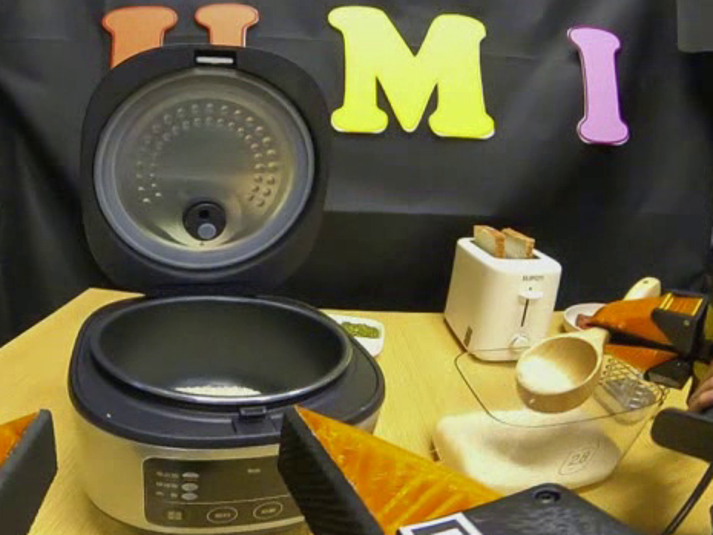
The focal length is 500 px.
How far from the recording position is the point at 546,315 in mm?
668

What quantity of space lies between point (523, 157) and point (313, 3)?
1.796 ft

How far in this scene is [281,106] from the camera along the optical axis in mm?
385

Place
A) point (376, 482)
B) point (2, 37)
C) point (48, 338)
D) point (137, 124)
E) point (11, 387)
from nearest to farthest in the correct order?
point (376, 482) → point (137, 124) → point (11, 387) → point (48, 338) → point (2, 37)

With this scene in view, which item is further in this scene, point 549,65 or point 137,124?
point 549,65

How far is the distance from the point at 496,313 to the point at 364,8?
2.251 ft

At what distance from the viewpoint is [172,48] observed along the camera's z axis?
0.317m

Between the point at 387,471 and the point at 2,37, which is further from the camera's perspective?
the point at 2,37

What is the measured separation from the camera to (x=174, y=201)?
0.392 meters

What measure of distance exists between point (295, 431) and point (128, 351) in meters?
0.251

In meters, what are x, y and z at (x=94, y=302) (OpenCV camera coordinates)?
(-0.443, 0.079, 0.752)

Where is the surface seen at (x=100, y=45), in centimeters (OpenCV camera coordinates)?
(-46.8, -48.9, 75.2)

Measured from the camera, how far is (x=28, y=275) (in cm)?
83.5

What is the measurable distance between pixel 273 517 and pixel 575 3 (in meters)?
1.180

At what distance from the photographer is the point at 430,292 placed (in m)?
1.011

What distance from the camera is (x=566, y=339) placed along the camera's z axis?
1.252 feet

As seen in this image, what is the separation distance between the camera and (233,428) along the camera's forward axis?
24.8cm
